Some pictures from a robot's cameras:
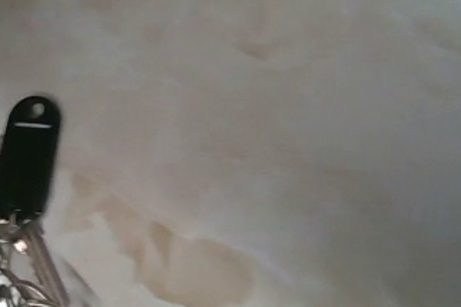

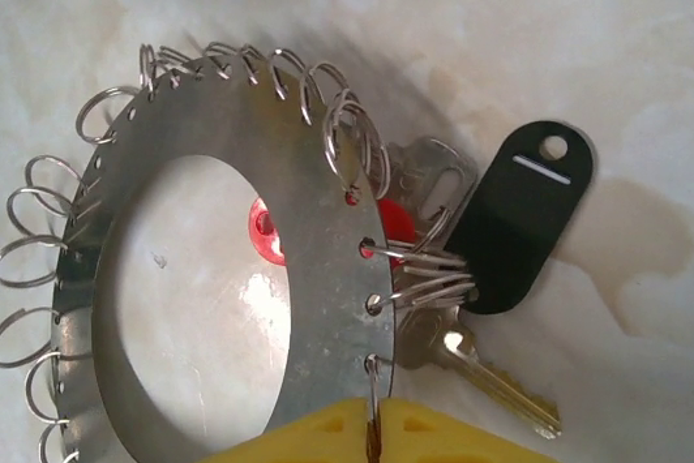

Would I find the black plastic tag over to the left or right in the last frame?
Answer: right
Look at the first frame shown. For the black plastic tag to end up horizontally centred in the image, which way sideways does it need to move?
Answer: right
